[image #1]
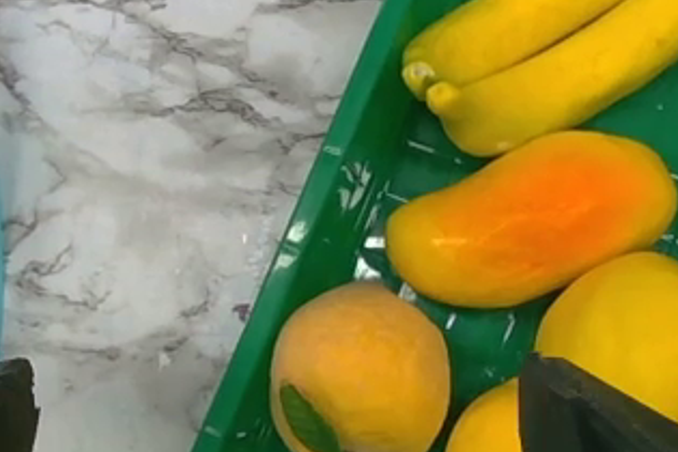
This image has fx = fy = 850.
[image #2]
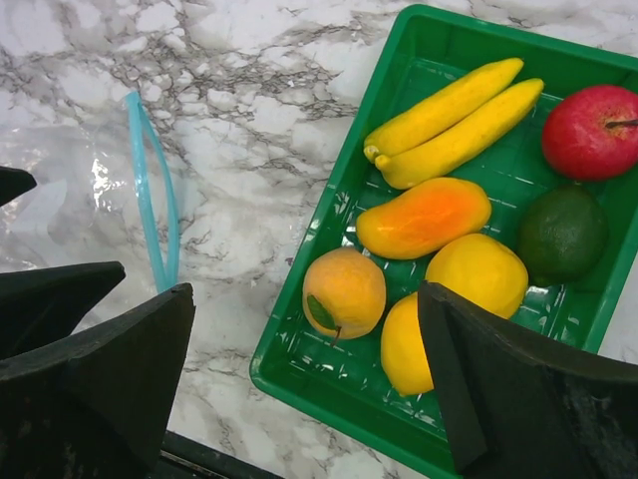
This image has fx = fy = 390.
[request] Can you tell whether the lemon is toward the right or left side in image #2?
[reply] right
